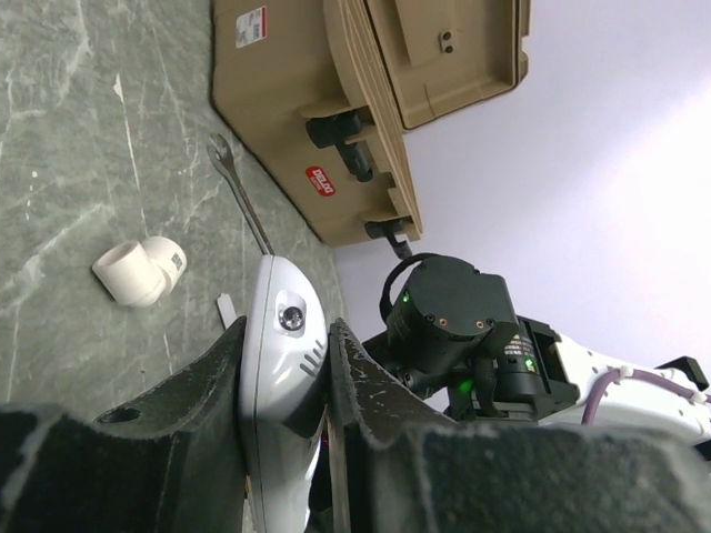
pixel (x=596, y=512) camera depth ... 32 mm
pixel (x=317, y=283) distance to camera ... 789 mm
camera range to pixel (x=253, y=120) ... 560 mm
nearest to cam (pixel (x=523, y=473)|pixel (x=261, y=344)) ... pixel (x=523, y=473)
pixel (x=73, y=176) vs pixel (x=498, y=232) farther ... pixel (x=498, y=232)
